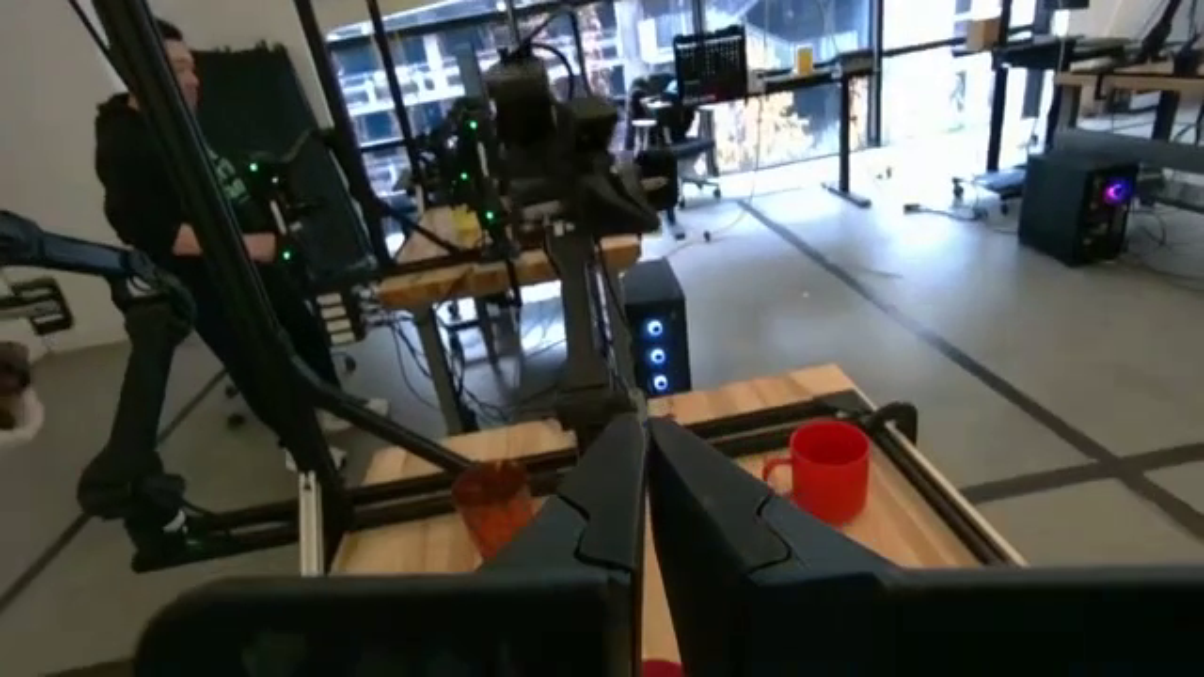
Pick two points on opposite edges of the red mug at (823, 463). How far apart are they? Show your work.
Actual size ≈ 10.4 cm
Edge pixels: (790, 437), (865, 496)
Size in the image = √((865 − 790)² + (496 − 437)²) = 95 px
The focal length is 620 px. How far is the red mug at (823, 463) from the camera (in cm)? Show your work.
Depth = focal length × actual size / size in the image = 620 × 10.4 / 95 = 67.9 cm
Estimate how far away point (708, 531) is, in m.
0.072
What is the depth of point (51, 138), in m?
3.272
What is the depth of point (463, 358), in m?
3.038
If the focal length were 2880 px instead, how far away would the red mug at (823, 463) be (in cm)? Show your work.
Depth = focal length × actual size / size in the image = 2880 × 10.4 / 95 = 315.3 cm
